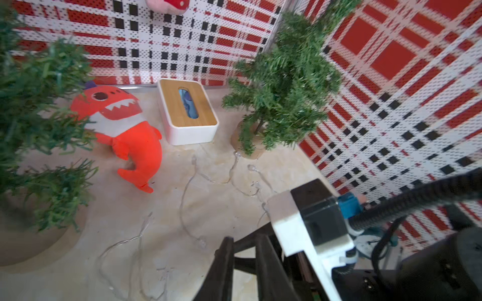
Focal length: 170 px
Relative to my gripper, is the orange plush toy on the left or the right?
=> Left.
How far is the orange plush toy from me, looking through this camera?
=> Approx. 31.7 cm.
